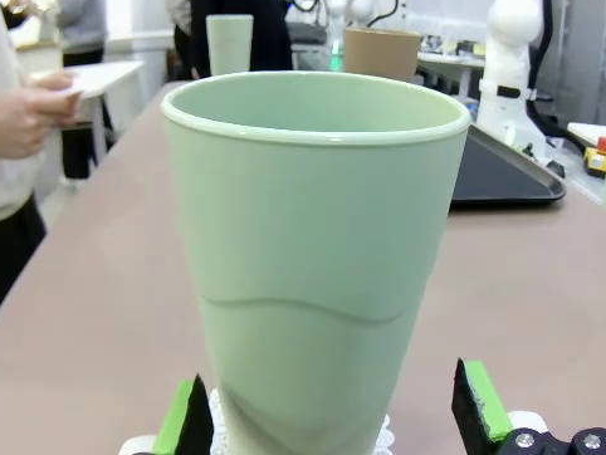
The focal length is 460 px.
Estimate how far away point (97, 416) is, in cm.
20.3
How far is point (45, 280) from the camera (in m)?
0.304
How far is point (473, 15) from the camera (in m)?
2.174
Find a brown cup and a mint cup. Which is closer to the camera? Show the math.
Brown cup: at (385, 54), depth ≈ 44.3 cm
Mint cup: at (314, 177), depth ≈ 9.1 cm
Depths: 9.1 < 44.3
Closer to the camera: mint cup
